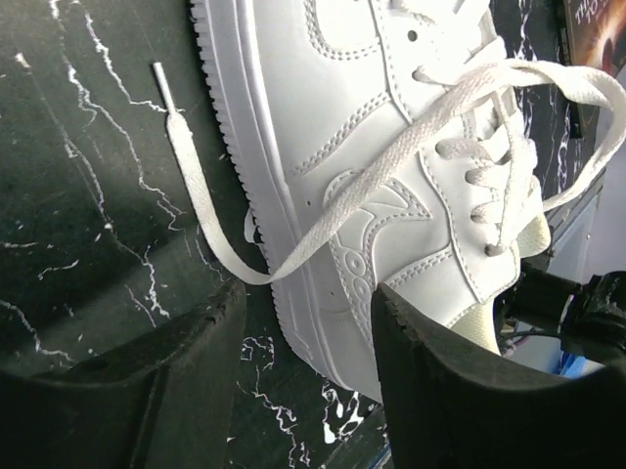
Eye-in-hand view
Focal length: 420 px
the shoe seen at 382,151 forward distance from tips along the tool axis	38 mm
the shoe seen at 382,151 L/R of the fingertips	right
